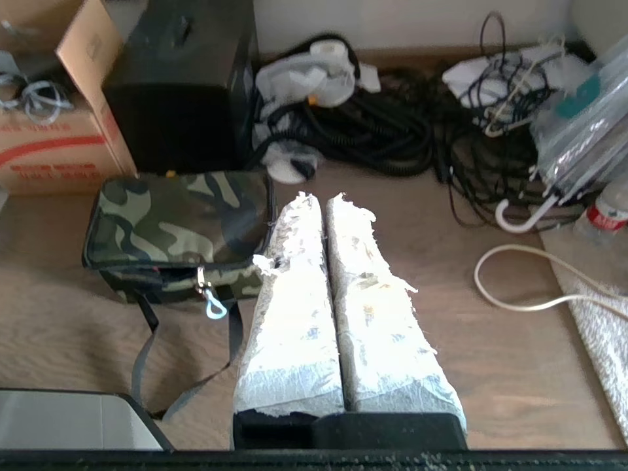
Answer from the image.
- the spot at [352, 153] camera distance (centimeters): 100.4
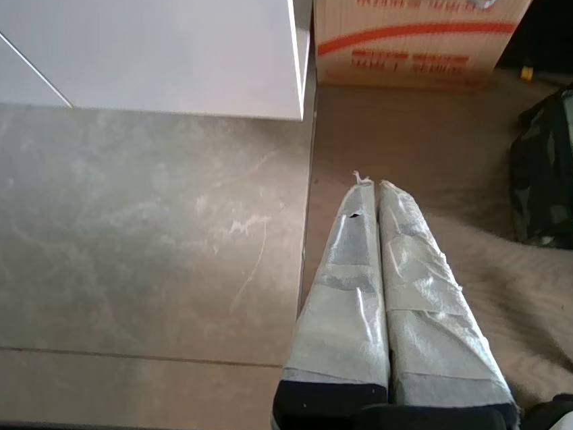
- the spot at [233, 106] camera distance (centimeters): 65.8
